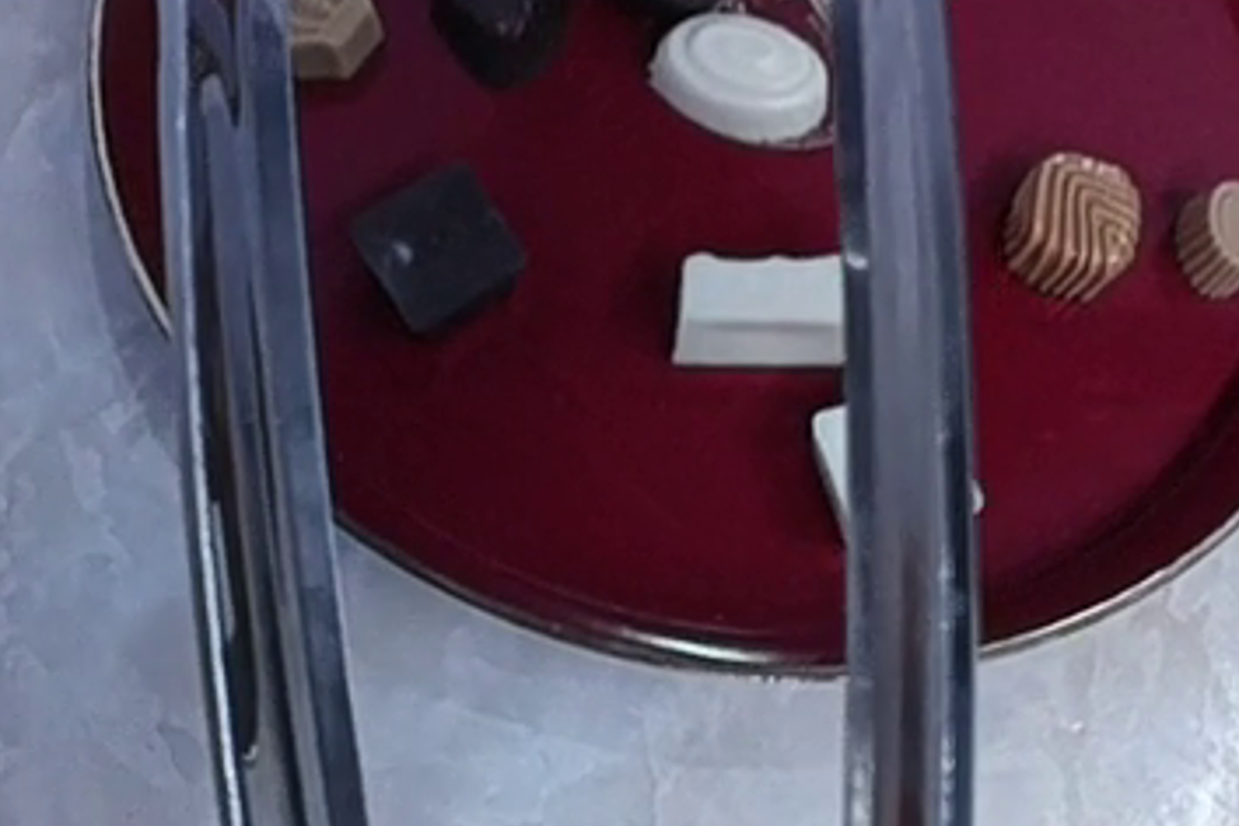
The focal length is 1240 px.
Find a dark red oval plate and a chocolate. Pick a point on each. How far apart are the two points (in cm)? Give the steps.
Dark red oval plate: at (1149, 5), depth ≈ 28.2 cm
Chocolate: at (442, 250), depth ≈ 23.5 cm
Offset across the image ≈ 18.6 cm
Depth offset = 28.2 − 23.5 = 4.7 cm
Distance = √(offset across the image² + depth offset²) = √(18.6² + 4.7²) = 19.2 cm
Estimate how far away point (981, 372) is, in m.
0.254
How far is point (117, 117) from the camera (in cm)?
23.5
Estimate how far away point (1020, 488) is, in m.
0.248
